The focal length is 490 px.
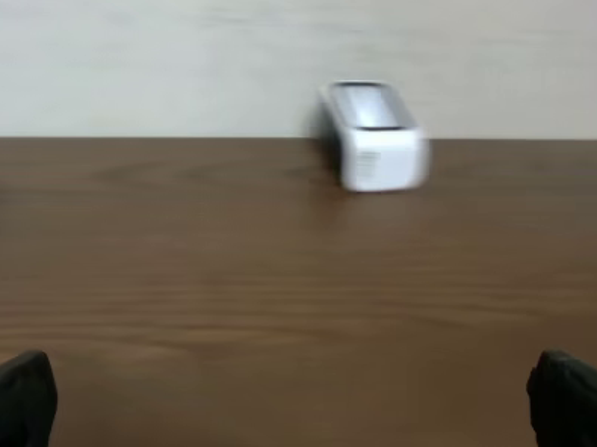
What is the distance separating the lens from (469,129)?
0.700 metres

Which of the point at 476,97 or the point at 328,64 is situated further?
the point at 476,97

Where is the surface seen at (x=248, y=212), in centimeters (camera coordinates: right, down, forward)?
(-4.9, -1.1, 47.4)

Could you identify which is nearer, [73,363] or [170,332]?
[73,363]

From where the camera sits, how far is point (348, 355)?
336 mm

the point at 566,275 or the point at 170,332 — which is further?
the point at 566,275

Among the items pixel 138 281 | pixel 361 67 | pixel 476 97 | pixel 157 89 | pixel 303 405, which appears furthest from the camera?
pixel 476 97

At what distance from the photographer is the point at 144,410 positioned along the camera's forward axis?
28.2cm

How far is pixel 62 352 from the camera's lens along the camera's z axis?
0.308 metres

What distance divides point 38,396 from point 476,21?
66.1 cm

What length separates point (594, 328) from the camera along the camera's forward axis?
0.389m

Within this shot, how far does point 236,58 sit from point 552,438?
1.791ft

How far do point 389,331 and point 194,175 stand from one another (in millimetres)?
274

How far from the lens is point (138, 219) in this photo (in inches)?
17.43

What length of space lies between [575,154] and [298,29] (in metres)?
0.444

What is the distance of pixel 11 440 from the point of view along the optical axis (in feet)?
0.281

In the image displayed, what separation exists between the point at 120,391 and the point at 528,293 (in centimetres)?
32.6

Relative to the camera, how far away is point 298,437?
0.280 metres

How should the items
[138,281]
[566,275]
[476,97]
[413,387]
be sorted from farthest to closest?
[476,97]
[566,275]
[138,281]
[413,387]

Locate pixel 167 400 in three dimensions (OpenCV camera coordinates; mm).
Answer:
(-77, 104, 289)

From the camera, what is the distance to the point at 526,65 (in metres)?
0.670

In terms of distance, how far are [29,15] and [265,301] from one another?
39.3cm

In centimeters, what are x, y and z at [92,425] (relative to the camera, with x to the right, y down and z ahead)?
(-11.3, 11.1, 27.0)
